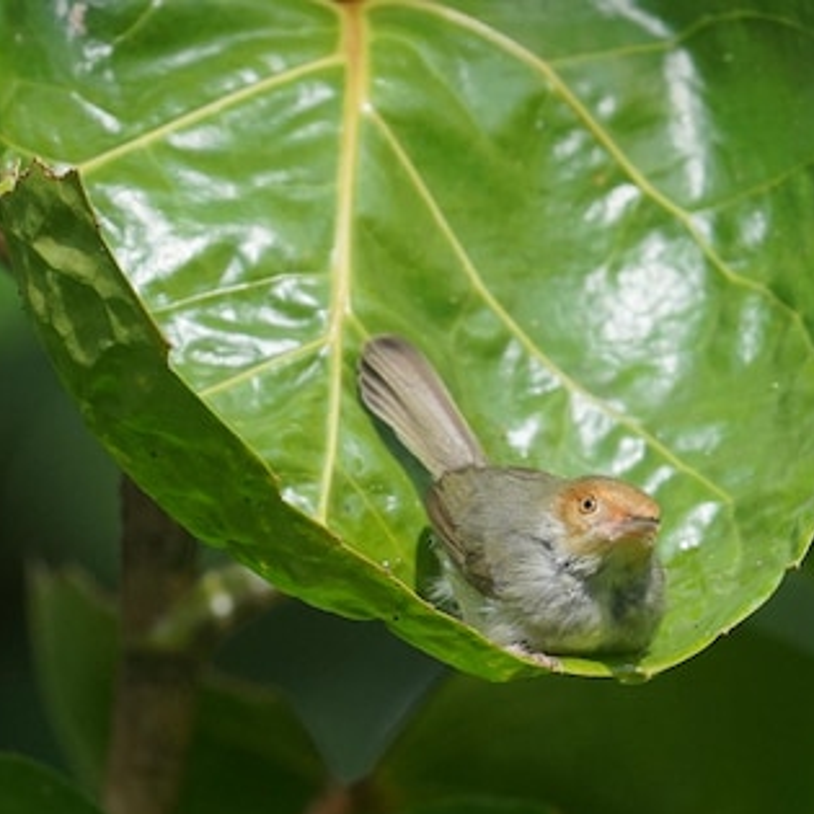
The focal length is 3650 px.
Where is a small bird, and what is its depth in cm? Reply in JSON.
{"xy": [520, 528], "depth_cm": 93.0}
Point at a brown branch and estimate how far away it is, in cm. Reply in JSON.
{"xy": [151, 680], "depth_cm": 94.3}
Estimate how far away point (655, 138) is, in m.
0.885
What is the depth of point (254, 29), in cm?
88.2
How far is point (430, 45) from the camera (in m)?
0.894
